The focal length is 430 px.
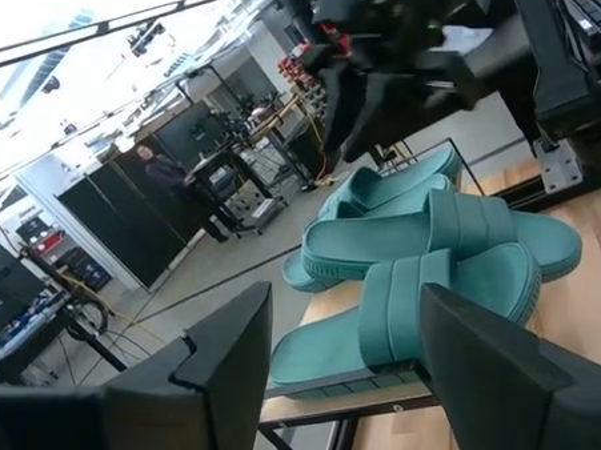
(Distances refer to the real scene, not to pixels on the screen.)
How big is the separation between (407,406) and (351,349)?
0.064m

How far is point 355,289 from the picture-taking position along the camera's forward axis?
1.683ft

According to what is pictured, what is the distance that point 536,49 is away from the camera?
0.564 m

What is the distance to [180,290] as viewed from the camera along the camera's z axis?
497.8 centimetres

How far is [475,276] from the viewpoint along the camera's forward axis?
34.4 cm

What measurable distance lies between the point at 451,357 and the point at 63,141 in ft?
18.361

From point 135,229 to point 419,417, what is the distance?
5274 millimetres

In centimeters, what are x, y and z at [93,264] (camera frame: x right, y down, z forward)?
(-254.3, 48.4, 534.0)

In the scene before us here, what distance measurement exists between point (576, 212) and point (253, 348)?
65.0cm

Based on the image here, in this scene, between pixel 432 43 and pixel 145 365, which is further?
pixel 432 43

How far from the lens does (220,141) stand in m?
5.061

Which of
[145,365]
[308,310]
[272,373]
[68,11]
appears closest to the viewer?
[145,365]

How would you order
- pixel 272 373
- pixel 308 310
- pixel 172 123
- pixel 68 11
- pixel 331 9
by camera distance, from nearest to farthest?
pixel 331 9 < pixel 272 373 < pixel 308 310 < pixel 68 11 < pixel 172 123

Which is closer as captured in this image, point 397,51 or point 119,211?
point 397,51

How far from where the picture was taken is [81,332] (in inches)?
116.41

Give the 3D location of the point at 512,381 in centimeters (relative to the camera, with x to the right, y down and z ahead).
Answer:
(3.3, 2.4, 6.6)

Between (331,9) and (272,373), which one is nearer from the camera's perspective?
(331,9)

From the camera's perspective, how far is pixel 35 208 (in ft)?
16.132

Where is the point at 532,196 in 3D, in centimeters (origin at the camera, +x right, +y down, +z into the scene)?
(36.2, -4.5, 66.5)

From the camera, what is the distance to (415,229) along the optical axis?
486 mm

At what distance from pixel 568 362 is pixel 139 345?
13.915ft

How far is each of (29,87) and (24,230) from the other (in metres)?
1.558

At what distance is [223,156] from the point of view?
5045 mm
